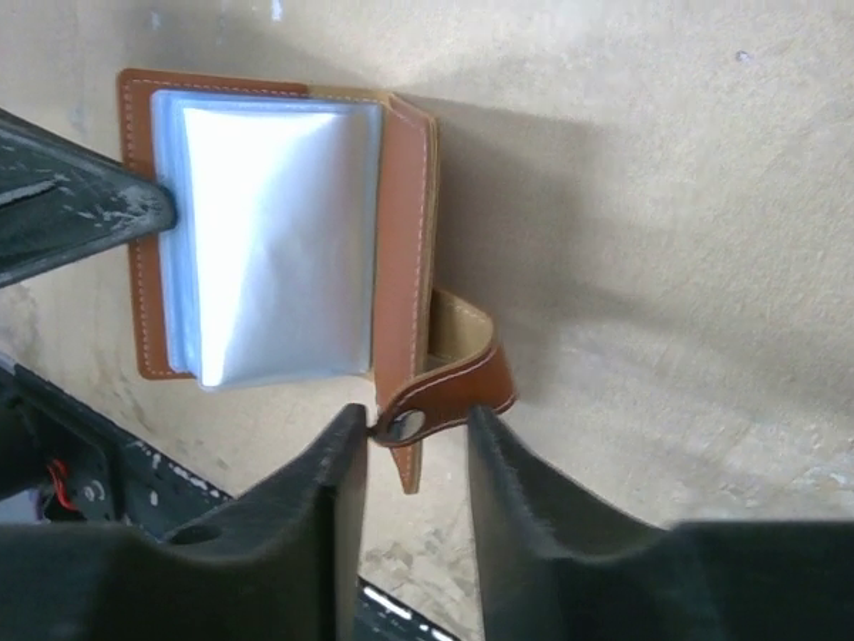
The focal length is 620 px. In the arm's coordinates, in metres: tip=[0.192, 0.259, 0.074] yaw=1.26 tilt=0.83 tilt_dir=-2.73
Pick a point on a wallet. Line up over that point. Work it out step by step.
Wallet: at (430, 334)
Going straight down, the gripper lands at: (432, 406)
Offset right in the picture ≈ -0.021 m
Offset up in the picture ≈ 0.008 m
Picture right, in the arm's axes = (cos(yaw), sin(yaw)) = (cos(1.26), sin(1.26)) = (0.306, 0.952)
Picture up, in the arm's axes = (-sin(yaw), cos(yaw)) = (-0.952, 0.306)
Move = offset right · picture right + offset up · picture up = -0.021 · (0.306, 0.952) + 0.008 · (-0.952, 0.306) = (-0.014, -0.018) m
New position = tip + move = (0.192, 0.259) + (-0.014, -0.018) = (0.178, 0.241) m
Distance to move = √((-0.014)² + (-0.018)²) = 0.023 m
Lined up before the move (within 0.02 m)? 0.023 ≥ 0.02, so no
